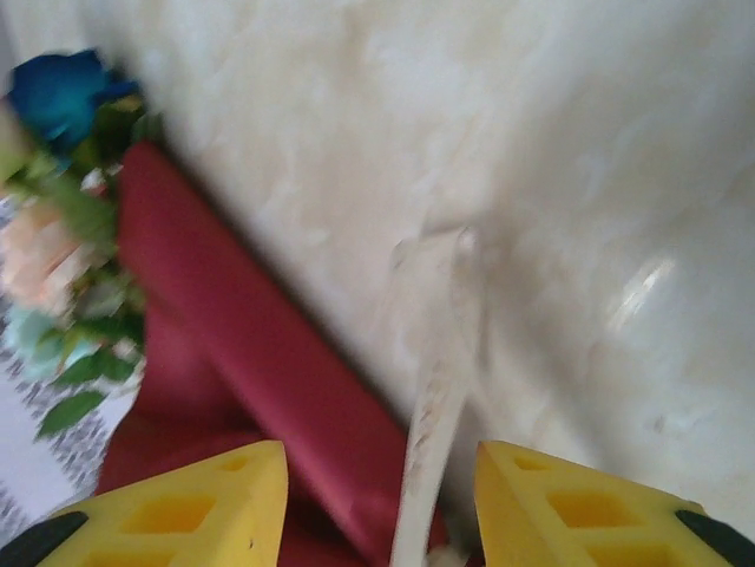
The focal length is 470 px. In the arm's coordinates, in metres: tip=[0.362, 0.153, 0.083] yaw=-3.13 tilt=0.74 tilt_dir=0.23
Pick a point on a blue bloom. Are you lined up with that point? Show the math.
Blue bloom: at (59, 91)
Where the gripper would land if lowered vertically: (547, 297)
Offset right in the picture ~ -0.242 m
Offset up in the picture ~ 0.036 m
Picture right, in the arm's axes = (cos(yaw), sin(yaw)) = (cos(-3.13), sin(-3.13)) = (-1.000, -0.012)
Picture up, in the arm's axes = (-sin(yaw), cos(yaw)) = (0.012, -1.000)
Move = offset right * picture right + offset up * picture up = -0.242 * (-1.000, -0.012) + 0.036 * (0.012, -1.000) = (0.242, -0.033) m
New position = tip + move = (0.362, 0.153) + (0.242, -0.033) = (0.604, 0.120) m
Length of the move = sqrt(0.242**2 + (-0.033)**2) = 0.244 m
Lined up (within 0.02 m)? 0.244 >= 0.02, so no
